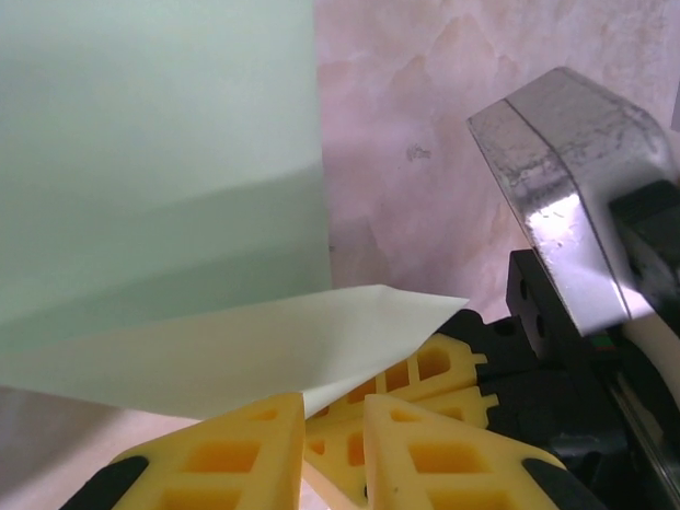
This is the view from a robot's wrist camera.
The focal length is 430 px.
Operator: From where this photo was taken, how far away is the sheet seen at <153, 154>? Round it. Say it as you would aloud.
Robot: nine centimetres
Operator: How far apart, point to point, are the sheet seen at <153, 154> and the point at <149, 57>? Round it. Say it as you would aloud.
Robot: two centimetres
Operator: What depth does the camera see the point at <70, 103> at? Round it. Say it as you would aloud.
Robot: eight centimetres
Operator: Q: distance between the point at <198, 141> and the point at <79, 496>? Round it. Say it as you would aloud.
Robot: seven centimetres
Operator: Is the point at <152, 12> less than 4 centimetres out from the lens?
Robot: no
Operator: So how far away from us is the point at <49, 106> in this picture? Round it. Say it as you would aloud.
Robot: seven centimetres
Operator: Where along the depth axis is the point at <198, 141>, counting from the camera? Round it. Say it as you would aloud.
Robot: nine centimetres
